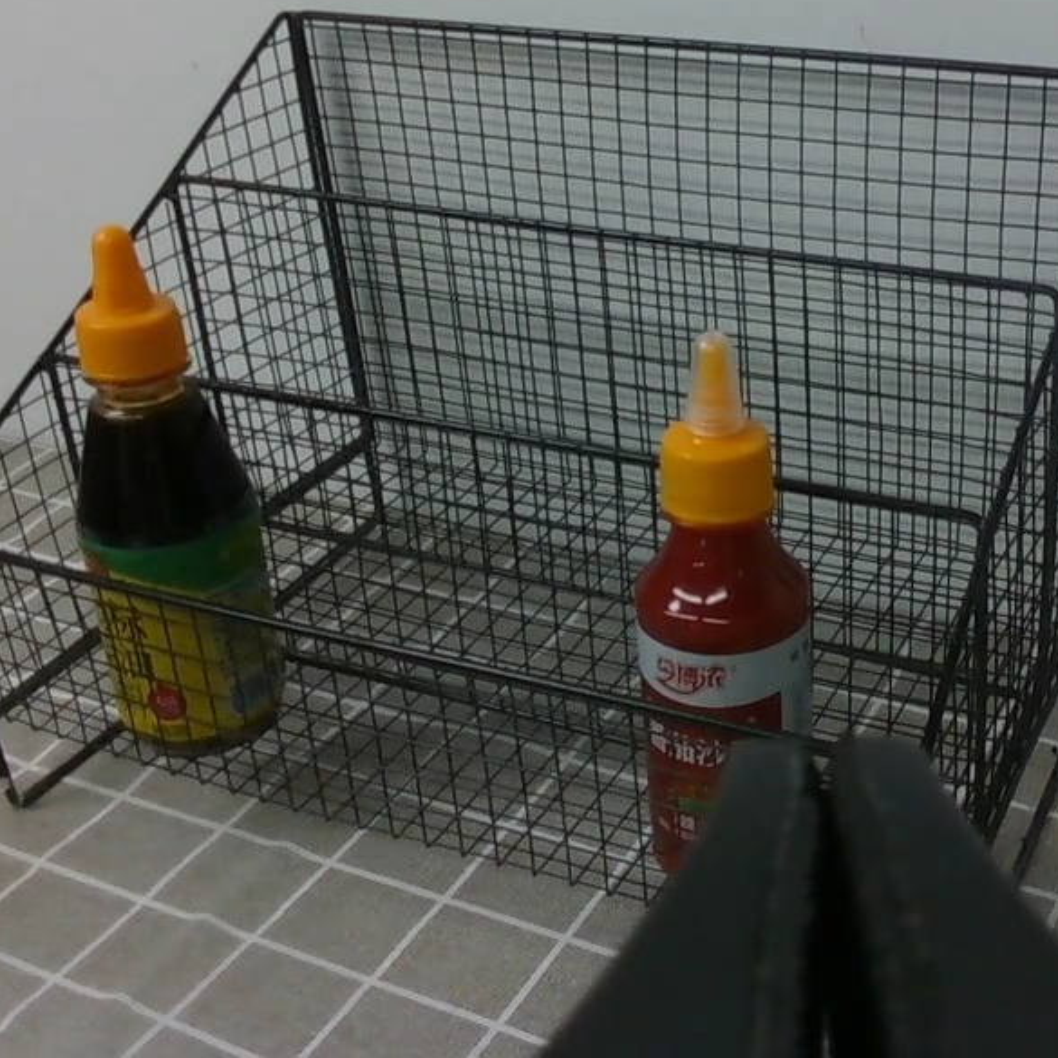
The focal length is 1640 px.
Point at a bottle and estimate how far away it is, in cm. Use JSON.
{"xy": [169, 509], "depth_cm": 53.2}
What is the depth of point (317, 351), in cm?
77.2
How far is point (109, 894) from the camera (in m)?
0.59
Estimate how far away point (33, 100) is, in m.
0.78
